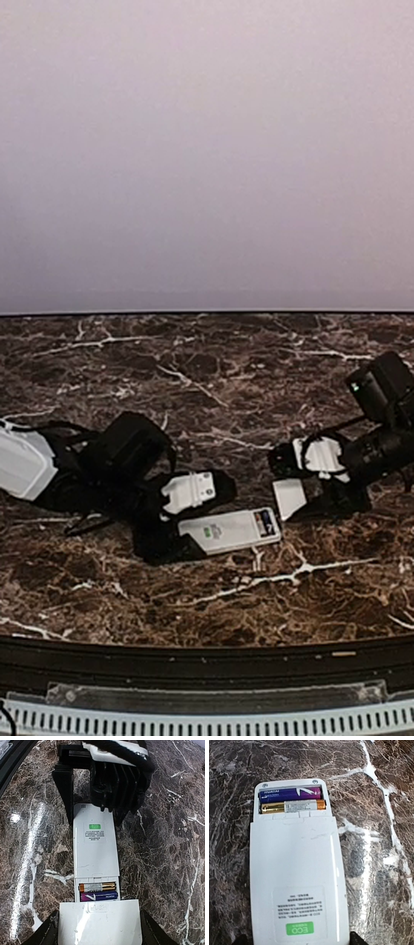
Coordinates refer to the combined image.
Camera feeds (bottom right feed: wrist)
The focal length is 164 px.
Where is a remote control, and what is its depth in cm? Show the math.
Pixel: (296, 883)
Edge pixels: (250, 878), (343, 873)
Apparent size = √((343 - 250)² + (878 - 873)²) = 93 px
True size ≈ 5.4 cm
Depth = focal length · true size / apparent size = 164 · 5.4 / 93 = 9.5 cm
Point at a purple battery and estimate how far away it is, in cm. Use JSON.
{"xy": [289, 793], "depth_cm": 10.8}
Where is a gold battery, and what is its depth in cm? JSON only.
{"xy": [291, 806], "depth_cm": 10.4}
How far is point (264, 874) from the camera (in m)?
0.09
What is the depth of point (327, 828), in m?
0.10
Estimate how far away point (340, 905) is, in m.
0.09
